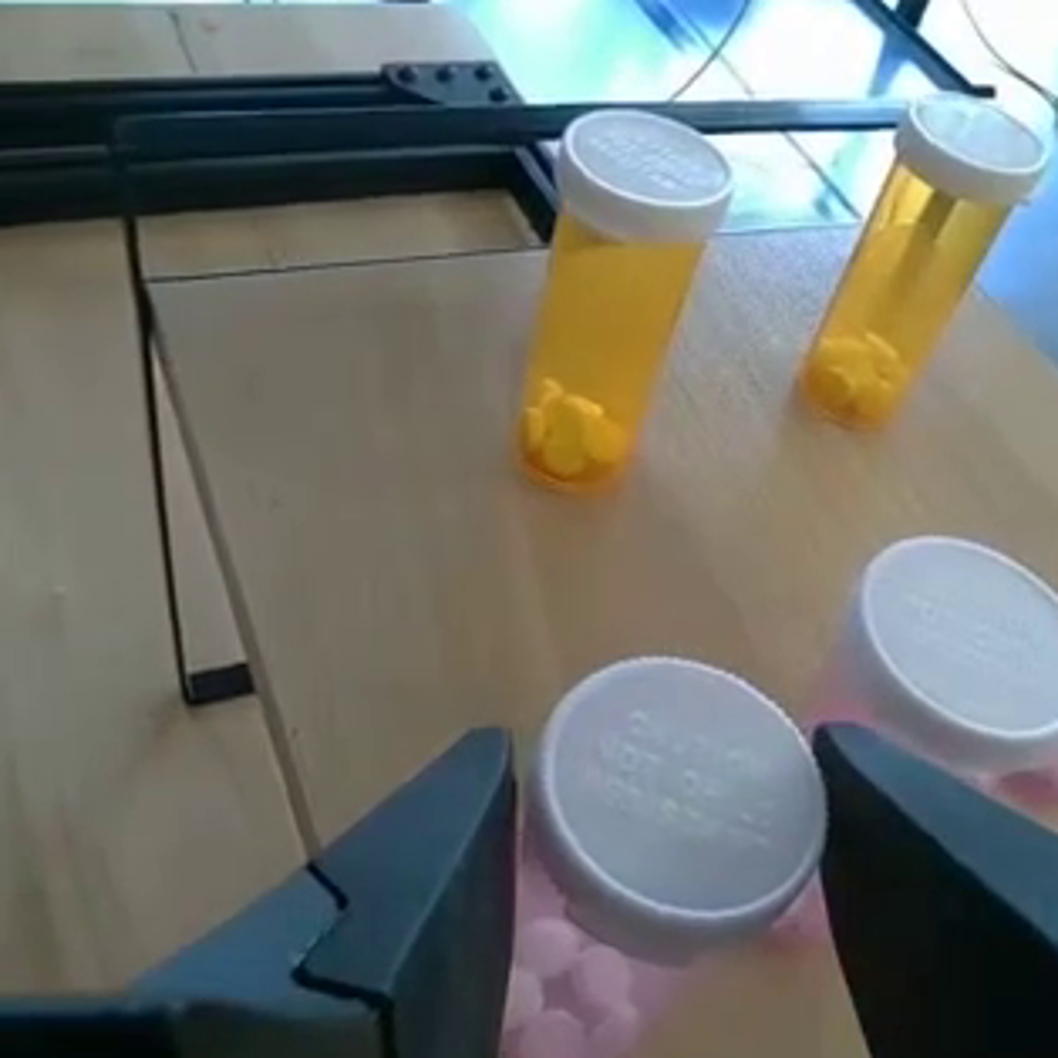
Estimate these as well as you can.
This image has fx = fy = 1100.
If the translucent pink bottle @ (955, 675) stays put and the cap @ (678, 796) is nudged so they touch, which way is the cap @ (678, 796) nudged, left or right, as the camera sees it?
Right.
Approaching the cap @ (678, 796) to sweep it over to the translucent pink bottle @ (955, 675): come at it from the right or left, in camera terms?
Left.
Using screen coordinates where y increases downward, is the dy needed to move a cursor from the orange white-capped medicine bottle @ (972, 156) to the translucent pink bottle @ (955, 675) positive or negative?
Positive.
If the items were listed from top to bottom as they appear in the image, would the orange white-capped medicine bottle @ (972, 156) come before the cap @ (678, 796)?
Yes.
